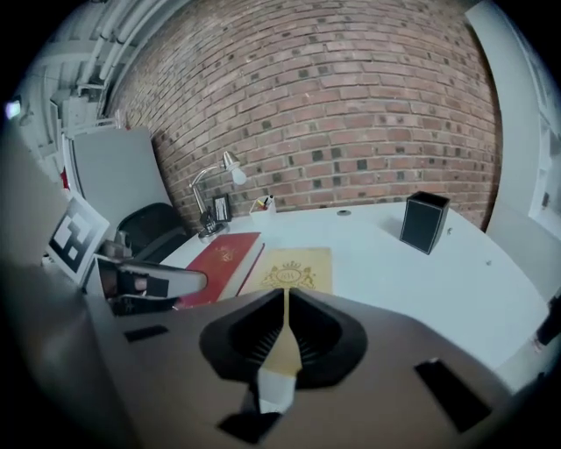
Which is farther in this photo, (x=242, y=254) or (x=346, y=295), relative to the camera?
(x=242, y=254)

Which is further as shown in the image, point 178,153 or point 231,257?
point 178,153

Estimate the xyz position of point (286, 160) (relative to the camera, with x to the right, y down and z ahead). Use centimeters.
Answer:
(0.2, -26.9, 53.2)

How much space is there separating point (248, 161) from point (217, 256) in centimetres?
45.0

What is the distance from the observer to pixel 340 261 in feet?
0.930

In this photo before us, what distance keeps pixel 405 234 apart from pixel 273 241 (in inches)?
14.64

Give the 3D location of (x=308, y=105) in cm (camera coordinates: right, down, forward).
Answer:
(8.6, -45.6, 40.6)

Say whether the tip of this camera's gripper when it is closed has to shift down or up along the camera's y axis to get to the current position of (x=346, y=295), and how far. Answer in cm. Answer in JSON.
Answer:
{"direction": "down", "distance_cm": 7.5}

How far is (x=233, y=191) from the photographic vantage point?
658 mm

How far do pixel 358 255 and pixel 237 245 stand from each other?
306 mm

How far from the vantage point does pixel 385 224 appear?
359mm

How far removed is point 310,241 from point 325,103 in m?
0.513

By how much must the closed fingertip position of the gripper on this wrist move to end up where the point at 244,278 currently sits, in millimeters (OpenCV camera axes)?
(-87, 72, 180)

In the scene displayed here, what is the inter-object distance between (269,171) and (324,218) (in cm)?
31.9

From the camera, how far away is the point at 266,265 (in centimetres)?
26.0

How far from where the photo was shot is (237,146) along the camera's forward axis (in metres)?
0.542

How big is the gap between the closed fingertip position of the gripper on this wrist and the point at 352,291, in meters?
0.180

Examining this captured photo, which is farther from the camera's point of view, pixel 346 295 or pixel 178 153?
pixel 178 153

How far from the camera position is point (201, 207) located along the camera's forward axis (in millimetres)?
499

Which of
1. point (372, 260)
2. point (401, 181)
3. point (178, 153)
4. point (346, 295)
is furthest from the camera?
point (178, 153)

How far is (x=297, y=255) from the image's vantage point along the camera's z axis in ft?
0.868

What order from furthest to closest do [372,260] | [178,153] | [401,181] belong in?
[178,153], [401,181], [372,260]

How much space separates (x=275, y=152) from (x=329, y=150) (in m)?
0.221

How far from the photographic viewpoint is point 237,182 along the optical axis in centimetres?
45.4

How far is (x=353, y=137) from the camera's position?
426 millimetres

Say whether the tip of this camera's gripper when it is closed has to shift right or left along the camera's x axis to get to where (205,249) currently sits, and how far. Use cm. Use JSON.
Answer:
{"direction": "left", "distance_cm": 23.3}

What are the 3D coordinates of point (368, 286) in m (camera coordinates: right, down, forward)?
(0.154, 0.116, 0.210)
